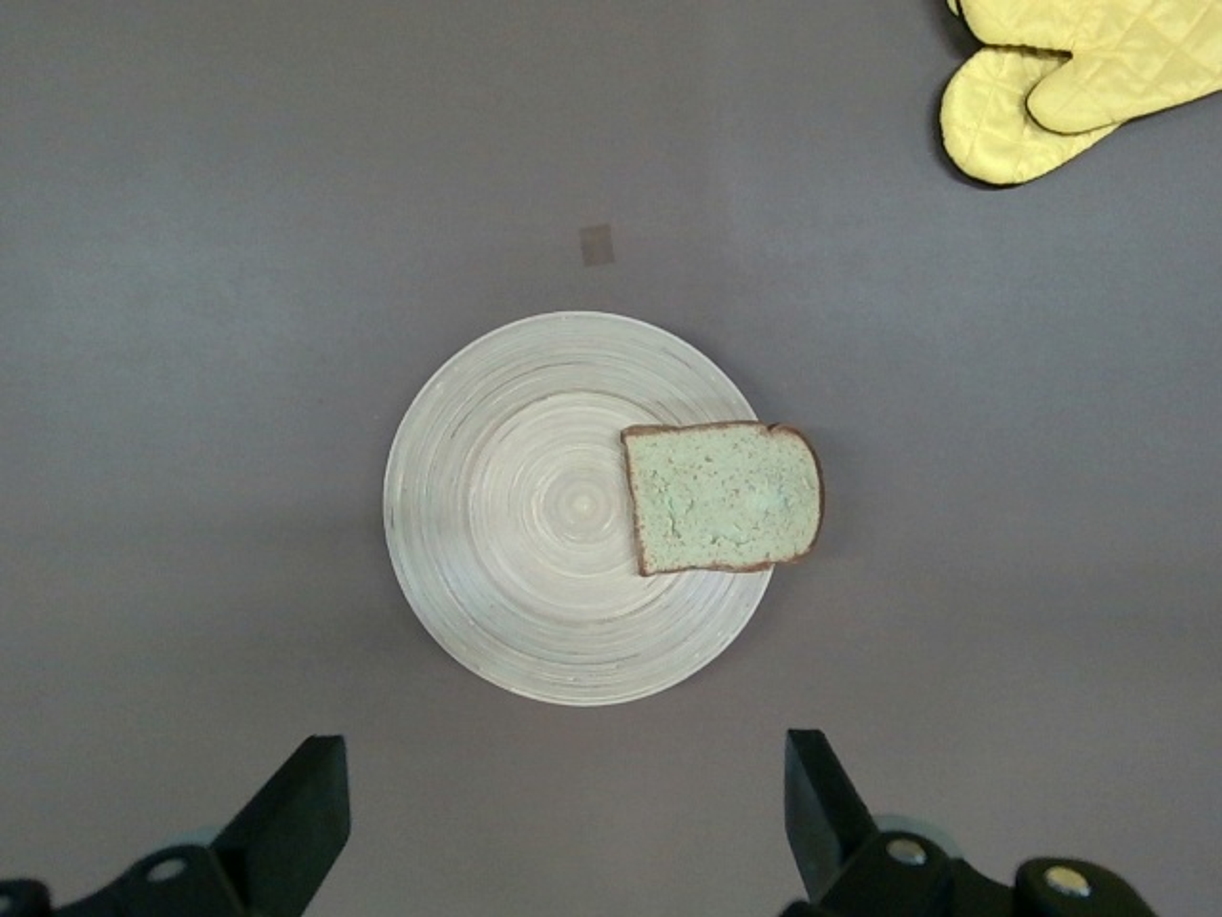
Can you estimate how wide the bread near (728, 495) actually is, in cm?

Something like 14.0cm.

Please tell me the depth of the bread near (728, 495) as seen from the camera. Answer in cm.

Maybe 54.0cm.

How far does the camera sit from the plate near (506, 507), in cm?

58.9cm from the camera.

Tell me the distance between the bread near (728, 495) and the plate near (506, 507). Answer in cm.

I get 17.6cm.

